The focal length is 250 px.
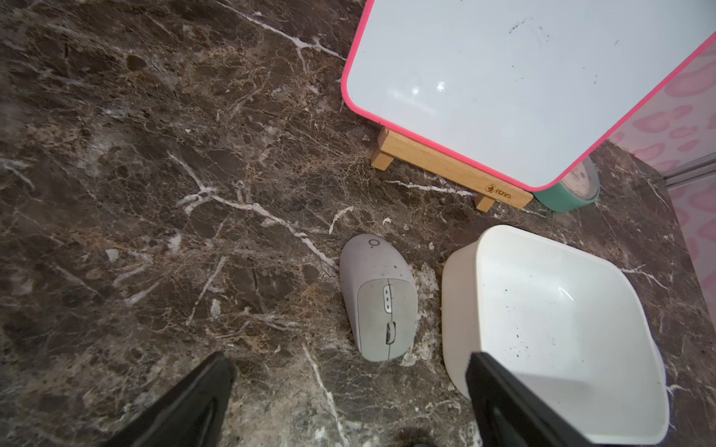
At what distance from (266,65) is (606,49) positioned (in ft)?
1.054

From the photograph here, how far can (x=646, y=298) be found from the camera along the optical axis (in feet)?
1.326

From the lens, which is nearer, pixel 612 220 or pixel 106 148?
pixel 106 148

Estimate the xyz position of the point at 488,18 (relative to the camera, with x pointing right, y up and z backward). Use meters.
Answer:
(0.110, 0.151, -0.198)

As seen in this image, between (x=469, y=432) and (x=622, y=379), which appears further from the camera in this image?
(x=622, y=379)

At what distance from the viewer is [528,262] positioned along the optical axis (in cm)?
29.8

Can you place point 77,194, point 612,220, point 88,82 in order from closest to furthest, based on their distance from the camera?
point 77,194 < point 88,82 < point 612,220

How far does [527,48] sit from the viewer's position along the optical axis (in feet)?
0.690

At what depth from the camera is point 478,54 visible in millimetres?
214

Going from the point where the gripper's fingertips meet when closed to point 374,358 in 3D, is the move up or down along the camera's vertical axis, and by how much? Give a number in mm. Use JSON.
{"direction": "down", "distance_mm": 58}

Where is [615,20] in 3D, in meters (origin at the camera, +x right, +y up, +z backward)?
(0.207, 0.147, -0.194)

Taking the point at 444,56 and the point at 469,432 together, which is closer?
the point at 444,56

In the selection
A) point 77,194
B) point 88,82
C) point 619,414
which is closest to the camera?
point 77,194

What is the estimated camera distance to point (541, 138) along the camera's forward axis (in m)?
0.260

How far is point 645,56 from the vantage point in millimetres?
209

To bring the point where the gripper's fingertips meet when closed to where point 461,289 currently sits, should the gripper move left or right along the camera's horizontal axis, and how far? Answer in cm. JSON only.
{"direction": "right", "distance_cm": 10.4}

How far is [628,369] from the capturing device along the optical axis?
0.274 meters

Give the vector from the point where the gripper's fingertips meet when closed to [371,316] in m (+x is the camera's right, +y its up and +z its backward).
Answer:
(0.018, -0.022, -0.112)

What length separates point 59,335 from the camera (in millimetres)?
164

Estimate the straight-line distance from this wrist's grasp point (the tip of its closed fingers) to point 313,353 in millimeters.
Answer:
133

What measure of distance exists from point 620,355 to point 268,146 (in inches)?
17.55

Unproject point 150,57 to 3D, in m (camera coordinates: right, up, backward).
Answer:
(-0.194, 0.151, -0.243)

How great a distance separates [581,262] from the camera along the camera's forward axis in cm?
28.6

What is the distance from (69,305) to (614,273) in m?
0.510

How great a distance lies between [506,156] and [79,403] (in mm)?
402

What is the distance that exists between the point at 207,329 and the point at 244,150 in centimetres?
15.3

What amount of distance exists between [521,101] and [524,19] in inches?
2.47
